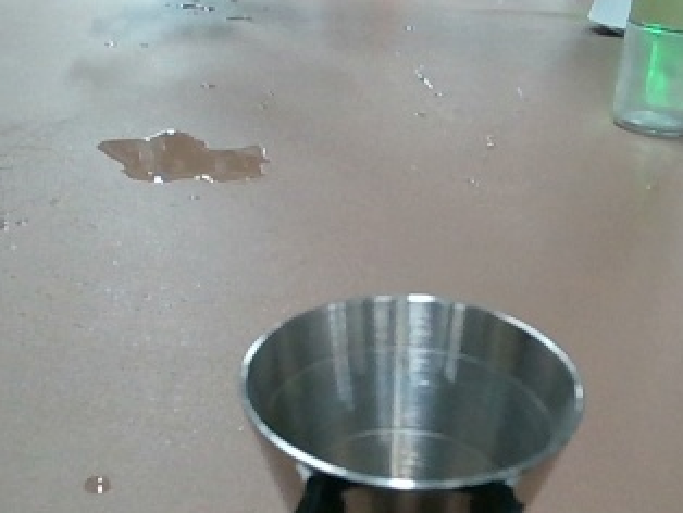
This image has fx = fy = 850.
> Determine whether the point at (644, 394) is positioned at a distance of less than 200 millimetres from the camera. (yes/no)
no
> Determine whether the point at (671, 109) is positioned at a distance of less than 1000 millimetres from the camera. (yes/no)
yes
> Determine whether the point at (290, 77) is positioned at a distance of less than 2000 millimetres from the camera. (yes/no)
yes
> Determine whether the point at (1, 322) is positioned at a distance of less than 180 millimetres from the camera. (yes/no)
no
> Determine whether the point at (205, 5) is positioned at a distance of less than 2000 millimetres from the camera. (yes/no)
yes
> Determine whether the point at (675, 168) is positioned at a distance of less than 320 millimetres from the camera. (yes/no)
no
